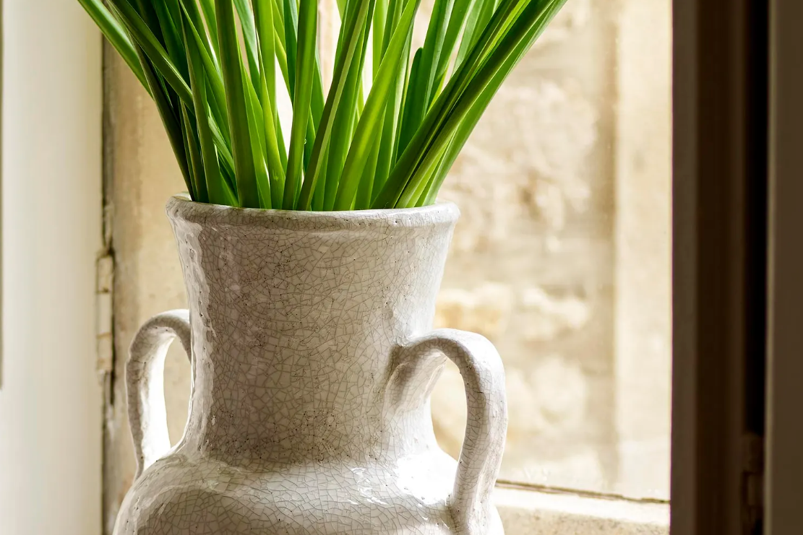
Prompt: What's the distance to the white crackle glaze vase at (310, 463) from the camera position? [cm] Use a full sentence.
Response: The white crackle glaze vase at (310, 463) has a depth from the camera of 112.0 centimetres.

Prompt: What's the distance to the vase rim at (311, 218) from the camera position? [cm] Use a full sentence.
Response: The vase rim at (311, 218) has a depth from the camera of 111.0 centimetres.

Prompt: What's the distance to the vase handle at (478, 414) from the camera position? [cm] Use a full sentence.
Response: The vase handle at (478, 414) has a depth from the camera of 111.4 centimetres.

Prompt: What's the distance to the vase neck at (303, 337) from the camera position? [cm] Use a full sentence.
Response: The vase neck at (303, 337) has a depth from the camera of 112.3 centimetres.

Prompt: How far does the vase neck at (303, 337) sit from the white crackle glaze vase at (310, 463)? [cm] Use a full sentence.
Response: Measured in 3D, the distance from the white crackle glaze vase at (310, 463) to the vase neck at (303, 337) is 6.2 centimetres.

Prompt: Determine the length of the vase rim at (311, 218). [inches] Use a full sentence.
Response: Lengthwise, the vase rim at (311, 218) comes in at around 5.6 inches.

